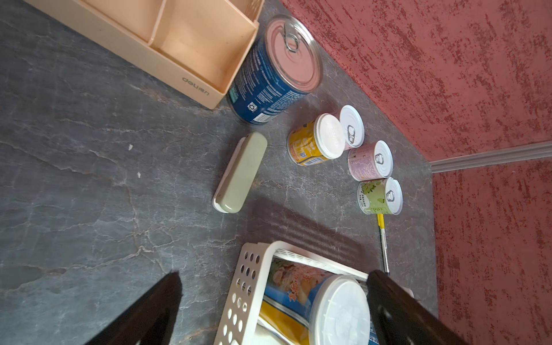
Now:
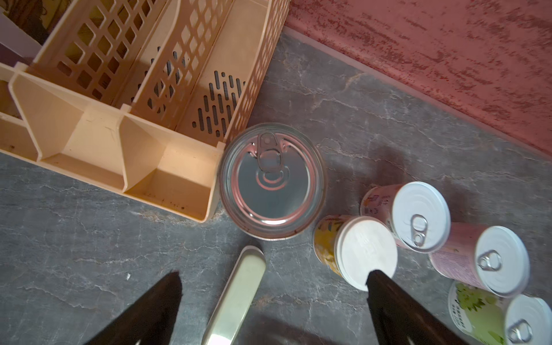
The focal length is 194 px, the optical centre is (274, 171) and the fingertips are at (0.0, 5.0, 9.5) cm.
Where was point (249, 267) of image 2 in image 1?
[256, 140]
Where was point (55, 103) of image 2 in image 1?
out of view
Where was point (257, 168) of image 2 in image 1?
[284, 43]
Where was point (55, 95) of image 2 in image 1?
out of view
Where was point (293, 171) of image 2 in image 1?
[304, 55]
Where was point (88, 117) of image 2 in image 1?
out of view
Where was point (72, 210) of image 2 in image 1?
[50, 62]
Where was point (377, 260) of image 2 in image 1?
[336, 139]
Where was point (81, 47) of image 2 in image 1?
out of view
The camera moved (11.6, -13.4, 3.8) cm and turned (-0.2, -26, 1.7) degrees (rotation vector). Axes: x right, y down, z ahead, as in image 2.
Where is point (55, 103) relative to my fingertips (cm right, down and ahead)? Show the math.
Same point in image 1: out of view, so can't triangulate
Depth ~ 17.6 cm
Right of the camera ~ -20.0 cm
Down from the camera ~ -5.8 cm
From the fingertips = (right, down, depth) - fingertips = (-20.0, -5.8, 17.6) - (0.0, 5.0, 9.5) = (-20.0, -10.8, 8.1) cm
Between the fingers? no
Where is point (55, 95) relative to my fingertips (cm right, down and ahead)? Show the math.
Same point in image 1: out of view, so can't triangulate
Depth ~ 17.5 cm
Right of the camera ~ -19.8 cm
Down from the camera ~ -6.4 cm
From the fingertips = (right, down, depth) - fingertips = (-19.8, -6.4, 17.5) - (0.0, 5.0, 9.5) = (-19.8, -11.4, 8.0) cm
Between the fingers? no
